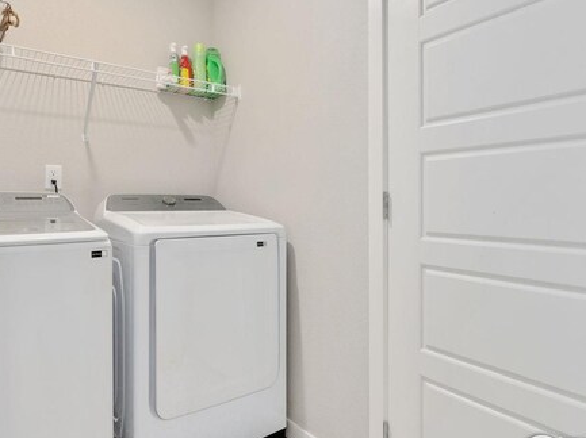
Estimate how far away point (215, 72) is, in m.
2.287
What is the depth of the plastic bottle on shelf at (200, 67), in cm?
227.5
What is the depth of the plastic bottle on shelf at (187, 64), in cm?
223.6
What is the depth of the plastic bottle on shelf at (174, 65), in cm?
221.3
